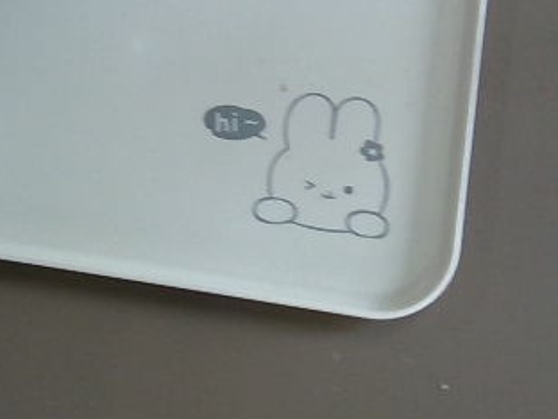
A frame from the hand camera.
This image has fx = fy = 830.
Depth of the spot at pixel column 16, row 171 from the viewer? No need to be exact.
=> 15in
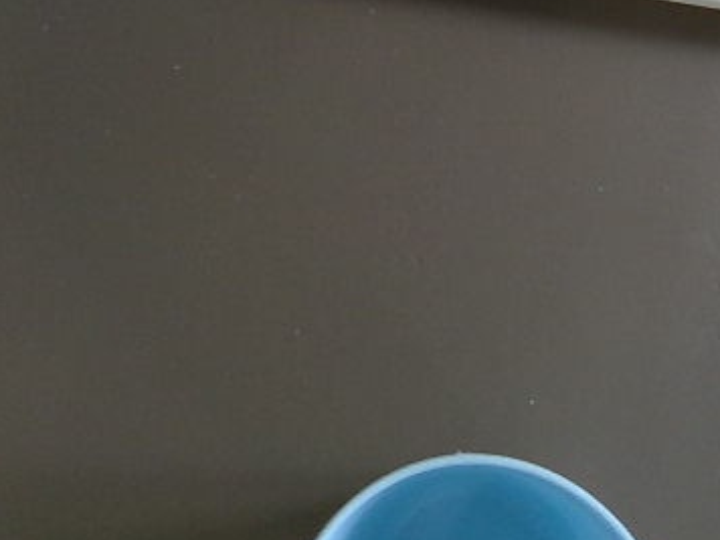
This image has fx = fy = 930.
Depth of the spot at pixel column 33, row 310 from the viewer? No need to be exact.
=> 11in
